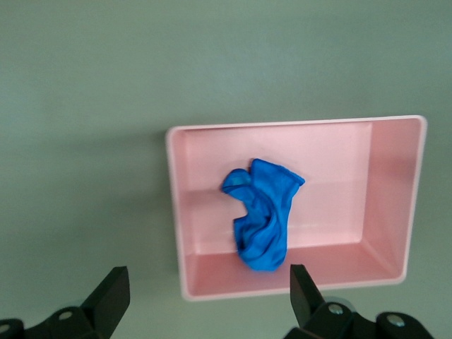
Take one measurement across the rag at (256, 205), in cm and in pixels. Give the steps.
True span ≈ 15.7 cm
Edges: (243, 260), (268, 162)
Apparent span = √((268 − 243)² + (260 − 162)²) = 101 px
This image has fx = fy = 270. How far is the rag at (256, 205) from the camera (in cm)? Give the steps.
Distance from the camera = focal length × true span ÷ apparent span = 270 × 15.7 ÷ 101 = 42.0 cm
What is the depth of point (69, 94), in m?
0.39
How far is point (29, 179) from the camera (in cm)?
41.9
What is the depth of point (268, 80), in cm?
40.6
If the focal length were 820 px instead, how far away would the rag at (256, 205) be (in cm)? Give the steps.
Distance from the camera = focal length × true span ÷ apparent span = 820 × 15.7 ÷ 101 = 127.5 cm
